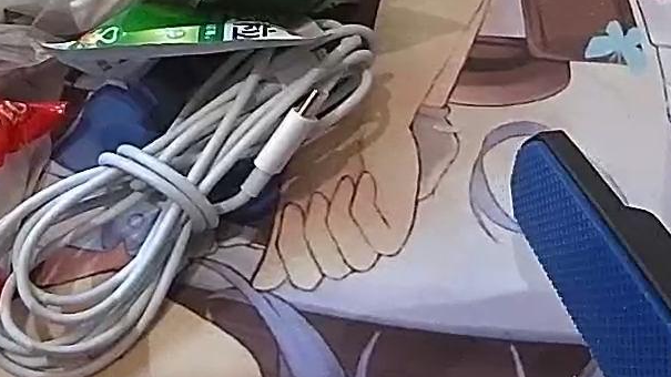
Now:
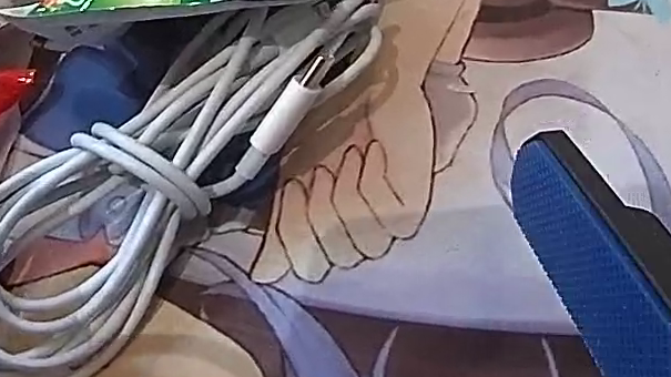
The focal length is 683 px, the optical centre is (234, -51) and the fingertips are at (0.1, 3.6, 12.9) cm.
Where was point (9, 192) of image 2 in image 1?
[39, 203]
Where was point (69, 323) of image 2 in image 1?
[90, 315]
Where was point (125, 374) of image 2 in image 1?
[137, 364]
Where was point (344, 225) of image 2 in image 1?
[336, 243]
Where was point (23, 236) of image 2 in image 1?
[52, 243]
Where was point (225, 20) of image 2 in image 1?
[235, 64]
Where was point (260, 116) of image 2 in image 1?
[262, 142]
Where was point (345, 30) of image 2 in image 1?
[340, 71]
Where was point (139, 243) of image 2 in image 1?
[153, 251]
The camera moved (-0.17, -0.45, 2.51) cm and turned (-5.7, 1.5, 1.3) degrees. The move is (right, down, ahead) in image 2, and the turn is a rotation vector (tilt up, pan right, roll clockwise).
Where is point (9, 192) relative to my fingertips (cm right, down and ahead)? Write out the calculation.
Match in image 1: (39, 203)
Lens distortion: large, but it has little effect on this depth
Corrected for the turn = (39, 203) rotated by (5.7, -1.5, -1.3) degrees = (31, 134)
Disparity in y = 134 - 192 = -58 px
Pixels from centre = 134 - (-51) = 185 px
Depth = (focal length · move down - pixels from centre · move ahead) / disparity = (683 · (-0.45) - 185 · 2.51) / (-58) = (-307.35 - 464.35) / (-58) = -771.7 / (-58) = 13.3 cm
Right of the camera ≈ -4.8 cm
Down from the camera ≈ 5.2 cm
Offset = (right, down, depth) - fingertips = (-4.8, 5.2, 13.3) - (0.1, 3.6, 12.9) = (-4.9, 1.6, 0.4) cm
Is that point where the fingertips would close? maybe
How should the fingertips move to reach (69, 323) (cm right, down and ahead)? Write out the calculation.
Match in image 1: (90, 315)
Lens distortion: large, but it has little effect on this depth
Corrected for the turn = (90, 315) rotated by (5.7, -1.5, -1.3) degrees = (86, 237)
Disparity in y = 237 - 323 = -86 px
Pixels from centre = 237 - (-51) = 288 px
Depth = (focal length · move down - pixels from centre · move ahead) / disparity = (683 · (-0.45) - 288 · 2.51) / (-86) = (-307.35 - 722.88) / (-86) = -1030.23 / (-86) = 12.0 cm
Right of the camera ≈ -3.3 cm
Down from the camera ≈ 7.5 cm
Offset = (right, down, depth) - fingertips = (-3.3, 7.5, 12.0) - (0.1, 3.6, 12.9) = (-3.4, 3.9, -0.9) cm
Is that point where the fingertips would close? no
